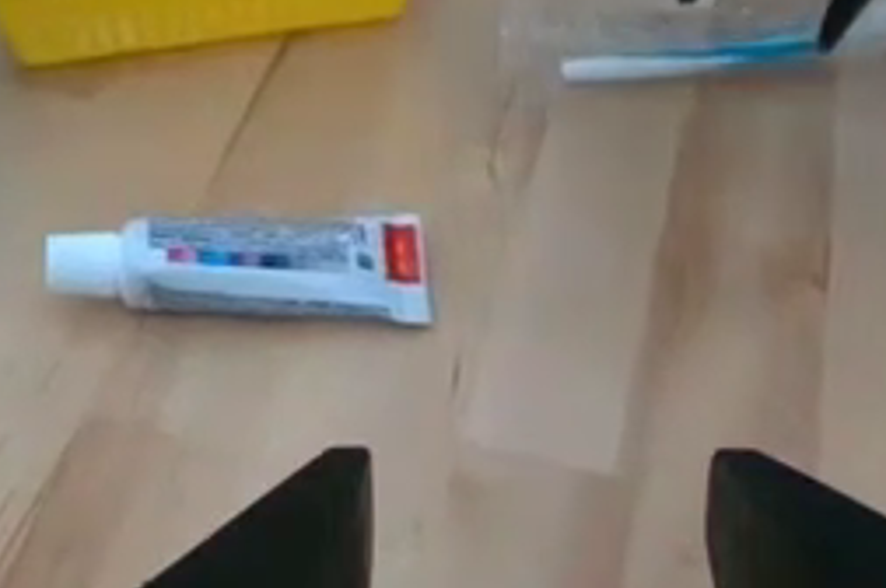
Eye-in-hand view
width of the white toothpaste tube at (260,267) in scene:
2.6 cm
